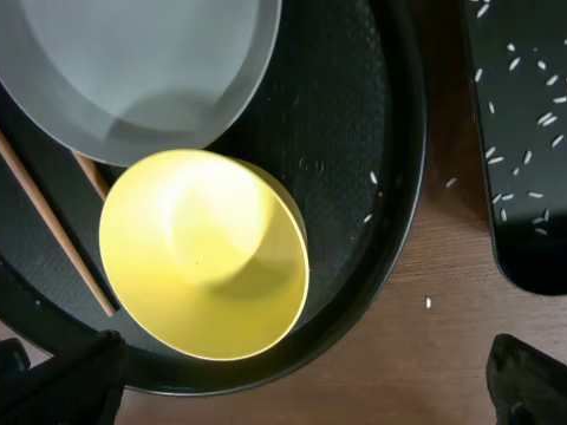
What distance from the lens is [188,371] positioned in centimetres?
28.4

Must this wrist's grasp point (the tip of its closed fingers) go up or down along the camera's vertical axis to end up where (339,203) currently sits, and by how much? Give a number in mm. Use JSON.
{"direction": "up", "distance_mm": 40}

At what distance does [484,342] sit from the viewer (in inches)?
8.93

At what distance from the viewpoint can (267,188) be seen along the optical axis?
184 millimetres

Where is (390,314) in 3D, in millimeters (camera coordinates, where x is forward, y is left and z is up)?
(239, -68, -65)

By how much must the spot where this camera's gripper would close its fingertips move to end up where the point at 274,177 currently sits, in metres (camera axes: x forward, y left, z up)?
(0.128, 0.010, 0.055)

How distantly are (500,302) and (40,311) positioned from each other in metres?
0.334

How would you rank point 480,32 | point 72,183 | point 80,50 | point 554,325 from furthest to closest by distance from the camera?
point 72,183 → point 80,50 → point 554,325 → point 480,32

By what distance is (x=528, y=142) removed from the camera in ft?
0.609

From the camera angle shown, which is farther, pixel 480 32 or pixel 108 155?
pixel 108 155

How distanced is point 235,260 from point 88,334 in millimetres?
152

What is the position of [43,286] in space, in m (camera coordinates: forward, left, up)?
(0.309, 0.188, -0.058)

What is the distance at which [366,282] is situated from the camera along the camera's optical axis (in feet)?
0.720

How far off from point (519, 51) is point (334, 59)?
0.089 metres

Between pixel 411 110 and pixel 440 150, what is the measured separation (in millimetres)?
33

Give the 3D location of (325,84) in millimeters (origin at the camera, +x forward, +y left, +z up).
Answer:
(205, -23, 69)

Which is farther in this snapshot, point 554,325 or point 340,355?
point 340,355

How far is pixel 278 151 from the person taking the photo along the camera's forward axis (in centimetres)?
22.4

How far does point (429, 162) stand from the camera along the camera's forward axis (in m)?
0.206

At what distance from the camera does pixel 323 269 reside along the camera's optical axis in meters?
0.237

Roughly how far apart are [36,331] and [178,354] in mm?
116

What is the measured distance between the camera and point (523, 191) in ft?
0.633

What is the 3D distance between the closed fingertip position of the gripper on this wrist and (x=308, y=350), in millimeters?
152

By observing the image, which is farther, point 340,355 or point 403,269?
point 340,355

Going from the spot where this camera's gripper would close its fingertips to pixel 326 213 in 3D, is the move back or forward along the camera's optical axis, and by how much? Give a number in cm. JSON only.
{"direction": "forward", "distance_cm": 13.1}

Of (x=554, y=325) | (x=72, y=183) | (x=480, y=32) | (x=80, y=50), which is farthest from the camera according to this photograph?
(x=72, y=183)

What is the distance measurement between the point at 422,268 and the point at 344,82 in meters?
0.117
